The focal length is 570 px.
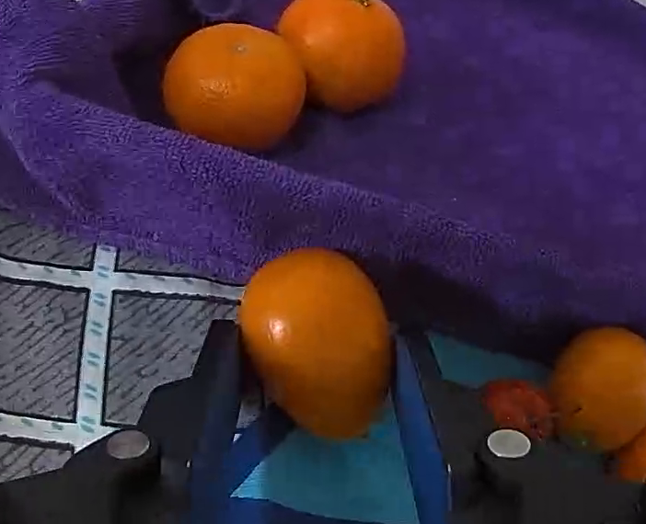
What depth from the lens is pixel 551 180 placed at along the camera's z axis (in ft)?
0.639

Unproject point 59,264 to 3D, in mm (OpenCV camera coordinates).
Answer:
(-66, 2, 131)

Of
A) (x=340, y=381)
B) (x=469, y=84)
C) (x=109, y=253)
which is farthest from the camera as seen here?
(x=469, y=84)

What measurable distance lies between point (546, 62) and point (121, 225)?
21.3cm

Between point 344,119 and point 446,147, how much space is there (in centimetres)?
3.7

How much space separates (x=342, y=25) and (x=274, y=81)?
0.032 m

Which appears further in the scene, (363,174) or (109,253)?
(363,174)

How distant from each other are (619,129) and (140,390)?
22.9 centimetres

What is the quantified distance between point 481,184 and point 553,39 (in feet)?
0.451

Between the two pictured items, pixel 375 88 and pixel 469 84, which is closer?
pixel 375 88

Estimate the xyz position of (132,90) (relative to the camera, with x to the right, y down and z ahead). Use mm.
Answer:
(-52, -46, 144)

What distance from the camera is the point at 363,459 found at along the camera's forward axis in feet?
0.418

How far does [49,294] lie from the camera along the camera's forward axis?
12.6cm

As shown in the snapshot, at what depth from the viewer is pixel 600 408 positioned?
0.129 meters

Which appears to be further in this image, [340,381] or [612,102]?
[612,102]

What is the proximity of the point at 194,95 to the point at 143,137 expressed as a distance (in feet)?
0.110

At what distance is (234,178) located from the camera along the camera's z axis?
117mm

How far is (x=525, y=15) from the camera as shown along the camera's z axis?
0.260m

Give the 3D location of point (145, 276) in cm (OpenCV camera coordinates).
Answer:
(-4.4, 0.4, 13.5)

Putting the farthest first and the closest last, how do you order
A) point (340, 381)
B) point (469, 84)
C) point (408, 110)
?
point (469, 84), point (408, 110), point (340, 381)

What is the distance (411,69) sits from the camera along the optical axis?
20.7 centimetres

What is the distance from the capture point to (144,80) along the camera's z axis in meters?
0.149

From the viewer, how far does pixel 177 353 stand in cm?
12.8
